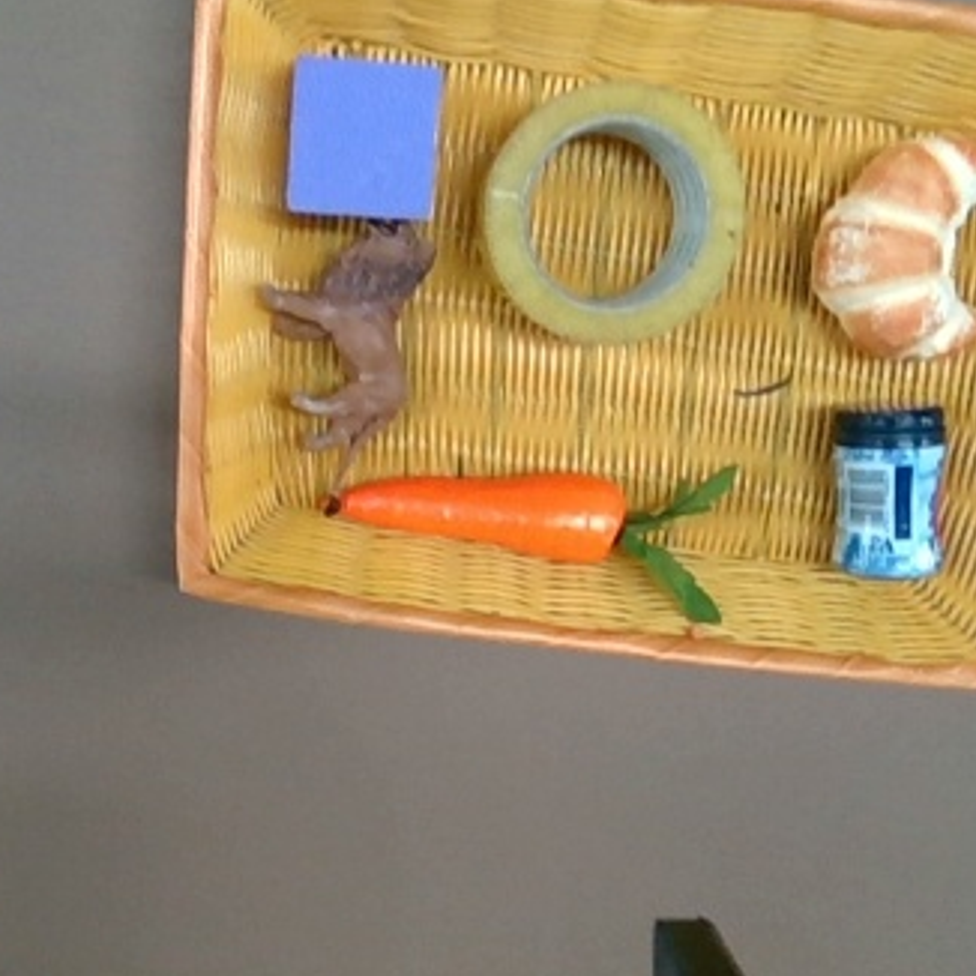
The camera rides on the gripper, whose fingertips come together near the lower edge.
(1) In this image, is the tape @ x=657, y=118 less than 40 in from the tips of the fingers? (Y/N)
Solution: Y
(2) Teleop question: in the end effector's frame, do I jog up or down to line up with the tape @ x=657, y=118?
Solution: Move the gripper up.
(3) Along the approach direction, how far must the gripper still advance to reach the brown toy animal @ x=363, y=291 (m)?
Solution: It's 0.363 m.
